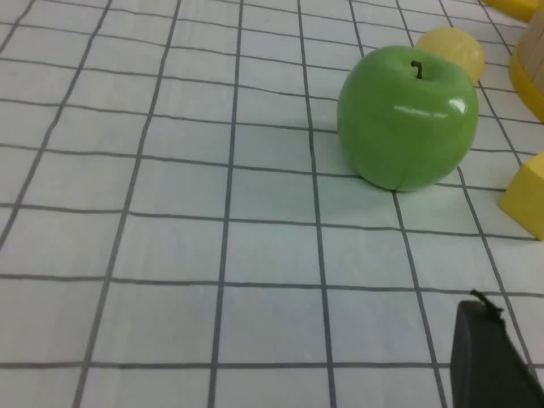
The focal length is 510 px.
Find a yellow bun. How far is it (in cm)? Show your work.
Position in the image: (454, 47)
Endpoints: (428, 31), (484, 66)
Span in the image = sqrt((484 - 428)^2 + (66 - 31)^2) = 66 px
Actual span ≈ 5.0 cm
Depth = focal length * actual span / span in the image = 510 * 5.0 / 66 = 38.6 cm
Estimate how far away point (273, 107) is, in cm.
33.8
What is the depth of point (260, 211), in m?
0.274
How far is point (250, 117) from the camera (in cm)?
32.7
